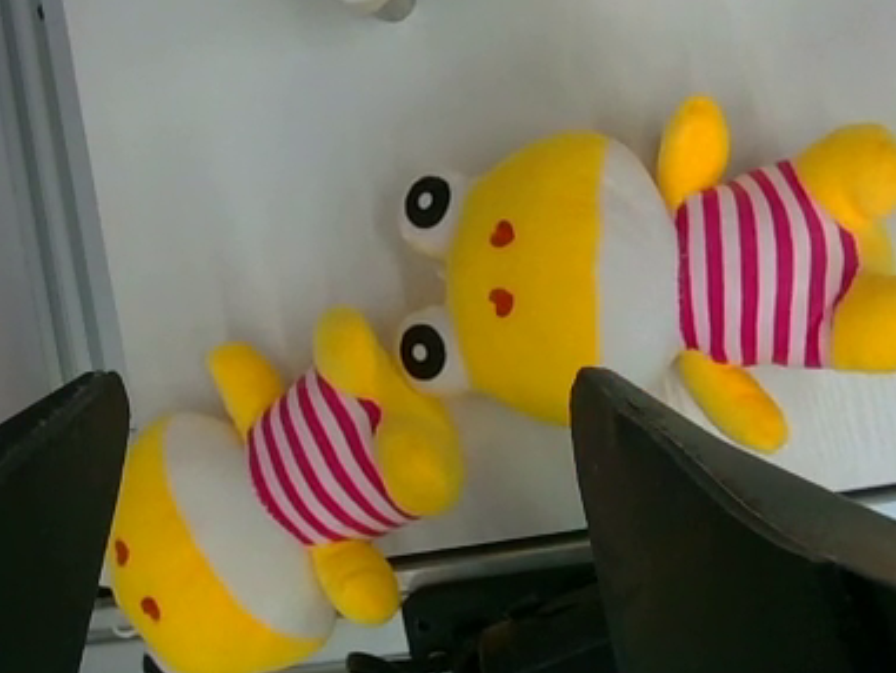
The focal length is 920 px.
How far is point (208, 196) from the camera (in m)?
0.49
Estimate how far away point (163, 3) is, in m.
0.50
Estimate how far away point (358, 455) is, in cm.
39.0
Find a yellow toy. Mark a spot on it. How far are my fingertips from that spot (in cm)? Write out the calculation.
Where the fingertips would meet: at (344, 395), depth ~ 14.9 cm
Yellow toy: at (586, 262), depth ~ 35.1 cm
Ahead = object depth - fingertip depth = 35.1 - 14.9 = 20.2 cm
Right of the fingertips ~ 9.4 cm
Down from the fingertips ~ -2.5 cm
Straight-line distance = sqrt(ahead**2 + right**2 + down**2) = sqrt(20.2**2 + 9.4**2 + (-2.5)**2) = 22.4 cm
